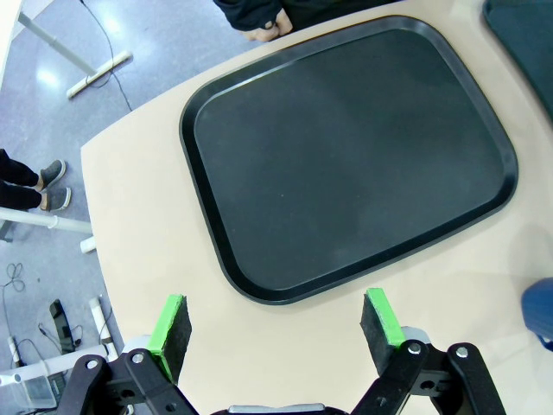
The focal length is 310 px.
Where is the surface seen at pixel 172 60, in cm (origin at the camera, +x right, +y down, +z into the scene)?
(-54.2, -79.9, 145.2)

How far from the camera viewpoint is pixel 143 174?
36.0cm

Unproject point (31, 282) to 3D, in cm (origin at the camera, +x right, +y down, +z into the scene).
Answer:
(-146.0, 41.3, 143.4)

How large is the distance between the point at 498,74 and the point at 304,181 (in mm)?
296

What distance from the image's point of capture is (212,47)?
1.42 meters

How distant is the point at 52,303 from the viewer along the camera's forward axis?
1.35 m

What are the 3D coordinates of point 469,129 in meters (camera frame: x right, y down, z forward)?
(0.217, -0.094, 0.296)

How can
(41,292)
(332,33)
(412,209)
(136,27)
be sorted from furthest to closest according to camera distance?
(136,27)
(41,292)
(332,33)
(412,209)

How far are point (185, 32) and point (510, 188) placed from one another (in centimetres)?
171.4

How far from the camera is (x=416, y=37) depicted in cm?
32.3

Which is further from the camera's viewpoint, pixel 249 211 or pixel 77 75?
pixel 77 75

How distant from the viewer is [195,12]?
1.49 m

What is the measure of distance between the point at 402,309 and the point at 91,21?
2.53 metres

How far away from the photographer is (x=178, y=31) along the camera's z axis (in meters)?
1.48

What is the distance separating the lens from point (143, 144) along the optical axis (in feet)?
1.21

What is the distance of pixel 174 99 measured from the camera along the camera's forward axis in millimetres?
369

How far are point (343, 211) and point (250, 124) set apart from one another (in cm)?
14.1

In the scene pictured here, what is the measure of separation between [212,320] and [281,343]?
78 millimetres

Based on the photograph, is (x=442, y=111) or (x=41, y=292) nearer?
(x=442, y=111)

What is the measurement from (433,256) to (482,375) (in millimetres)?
233

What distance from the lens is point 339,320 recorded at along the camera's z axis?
0.970 ft

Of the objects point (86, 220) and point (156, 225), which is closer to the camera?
point (156, 225)

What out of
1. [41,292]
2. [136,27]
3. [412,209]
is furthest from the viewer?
[136,27]
